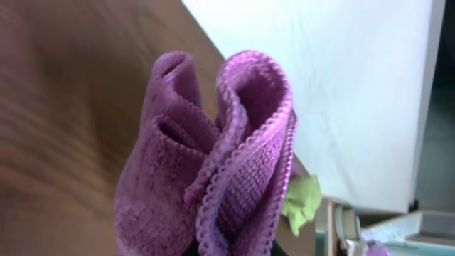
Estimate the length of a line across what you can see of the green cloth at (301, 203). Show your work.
True span ≈ 18.4 cm
Edge pixels: (294, 235), (309, 175)
Apparent span = √((309 - 294)² + (235 - 175)²) = 62 px
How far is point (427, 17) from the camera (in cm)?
39.9
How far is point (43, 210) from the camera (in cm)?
20.2
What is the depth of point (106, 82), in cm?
26.5
